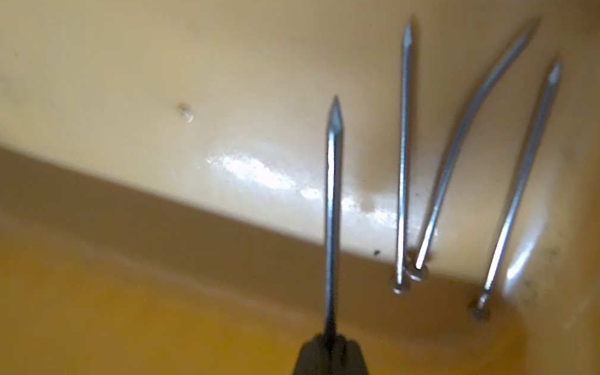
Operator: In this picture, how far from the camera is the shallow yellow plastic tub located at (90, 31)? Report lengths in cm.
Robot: 12.0 cm.
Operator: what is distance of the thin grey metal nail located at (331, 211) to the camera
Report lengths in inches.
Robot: 4.9 in.
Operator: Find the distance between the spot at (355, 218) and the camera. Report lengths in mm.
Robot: 123 mm.
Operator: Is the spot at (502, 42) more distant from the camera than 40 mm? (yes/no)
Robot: Yes.
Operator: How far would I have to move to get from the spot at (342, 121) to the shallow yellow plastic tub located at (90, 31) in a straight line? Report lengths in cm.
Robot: 7.8 cm.
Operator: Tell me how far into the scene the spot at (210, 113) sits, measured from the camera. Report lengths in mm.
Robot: 121 mm.
